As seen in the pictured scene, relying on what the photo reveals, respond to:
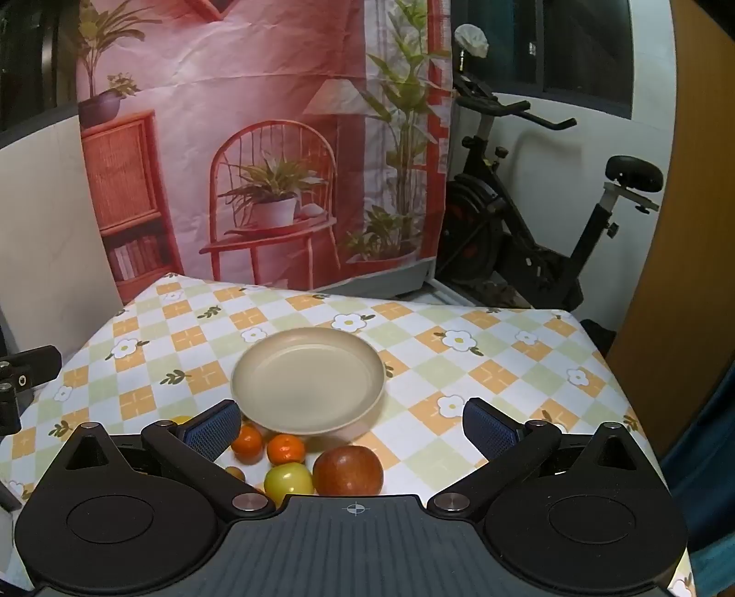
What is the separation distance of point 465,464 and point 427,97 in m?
1.201

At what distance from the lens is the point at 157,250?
840 millimetres

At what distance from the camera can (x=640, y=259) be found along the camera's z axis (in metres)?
0.957

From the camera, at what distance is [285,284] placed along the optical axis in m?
1.140

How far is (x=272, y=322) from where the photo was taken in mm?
564

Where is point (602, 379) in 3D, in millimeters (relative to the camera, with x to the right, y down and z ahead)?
(390, 91, 425)

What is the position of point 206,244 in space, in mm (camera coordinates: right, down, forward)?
(-427, -225, 923)

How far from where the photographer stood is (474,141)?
118.0 centimetres

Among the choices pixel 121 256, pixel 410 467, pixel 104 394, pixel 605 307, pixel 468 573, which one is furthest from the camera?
pixel 605 307

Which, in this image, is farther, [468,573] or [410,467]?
[410,467]

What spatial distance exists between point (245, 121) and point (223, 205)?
9.91 inches

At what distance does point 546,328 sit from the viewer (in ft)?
1.790

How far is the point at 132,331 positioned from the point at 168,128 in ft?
1.787

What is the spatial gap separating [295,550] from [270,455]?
0.306 meters

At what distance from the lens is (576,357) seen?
47.3cm

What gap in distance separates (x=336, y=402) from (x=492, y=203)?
3.674ft

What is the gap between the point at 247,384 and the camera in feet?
1.401

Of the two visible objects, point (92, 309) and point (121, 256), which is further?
point (92, 309)

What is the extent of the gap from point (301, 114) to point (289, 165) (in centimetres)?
16.2

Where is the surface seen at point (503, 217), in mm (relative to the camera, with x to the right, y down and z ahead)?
(596, -408, 1217)

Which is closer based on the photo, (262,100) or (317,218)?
(262,100)

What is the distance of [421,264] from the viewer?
144.2 centimetres

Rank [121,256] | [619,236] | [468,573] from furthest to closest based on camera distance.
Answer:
[619,236]
[121,256]
[468,573]
